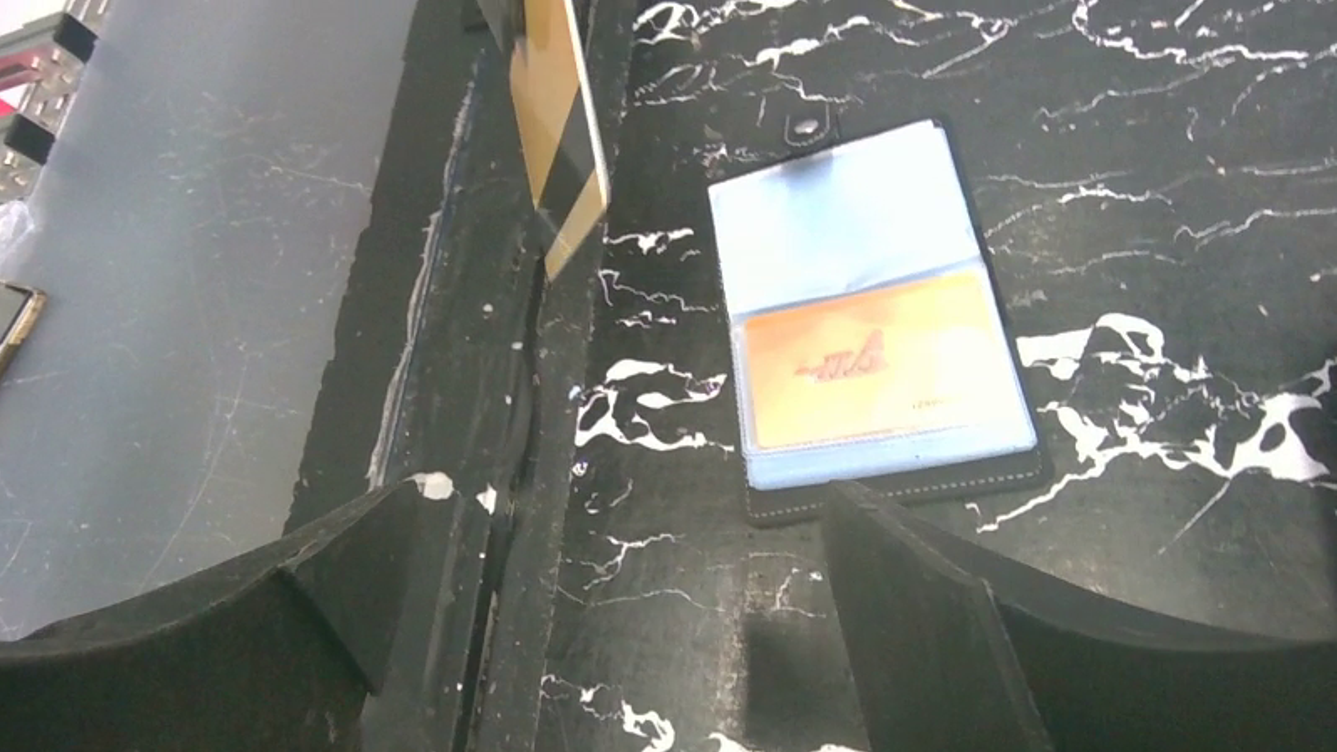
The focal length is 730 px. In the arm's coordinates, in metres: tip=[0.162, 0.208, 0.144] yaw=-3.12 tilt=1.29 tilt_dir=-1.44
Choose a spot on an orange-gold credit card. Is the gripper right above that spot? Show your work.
Orange-gold credit card: pixel (880, 362)
Where the gripper would land: (750, 588)
Offset right in the image ≈ 0.057 m
Offset up in the image ≈ 0.075 m
Image right, in the arm's axes = (cos(yaw), sin(yaw)) = (cos(-3.12), sin(-3.12)) = (-1.000, -0.022)
Image up, in the arm's axes = (-sin(yaw), cos(yaw)) = (0.022, -1.000)
Move = offset right × image right + offset up × image up = 0.057 × (-1.000, -0.022) + 0.075 × (0.022, -1.000) = (-0.055, -0.076) m
Goal = tip + move = (0.162, 0.208) + (-0.055, -0.076) = (0.107, 0.132) m
Distance to move = √((-0.055)² + (-0.076)²) = 0.094 m
Lined up (within 0.02 m)? 0.094 ≥ 0.02, so no
